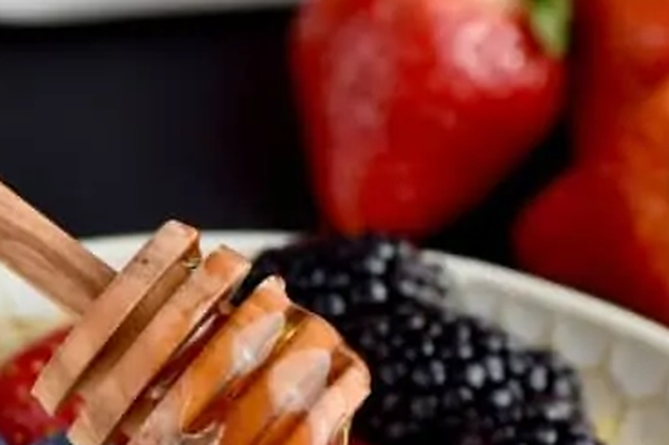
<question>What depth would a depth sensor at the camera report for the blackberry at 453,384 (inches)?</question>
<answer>Around 14.7 inches.</answer>
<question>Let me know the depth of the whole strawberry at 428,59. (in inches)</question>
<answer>Around 17.7 inches.</answer>
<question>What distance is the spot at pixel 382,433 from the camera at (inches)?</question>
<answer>Around 14.9 inches.</answer>
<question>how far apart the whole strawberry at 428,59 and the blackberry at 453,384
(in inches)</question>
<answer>Around 3.6 inches.</answer>
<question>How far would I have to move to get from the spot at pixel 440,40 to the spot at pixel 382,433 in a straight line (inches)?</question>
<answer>Around 3.6 inches.</answer>
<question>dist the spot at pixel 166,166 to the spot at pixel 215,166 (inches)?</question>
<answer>Around 0.3 inches.</answer>
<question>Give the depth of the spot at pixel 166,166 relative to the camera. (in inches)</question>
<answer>Around 19.2 inches.</answer>
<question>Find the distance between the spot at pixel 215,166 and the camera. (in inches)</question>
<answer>Around 19.2 inches.</answer>
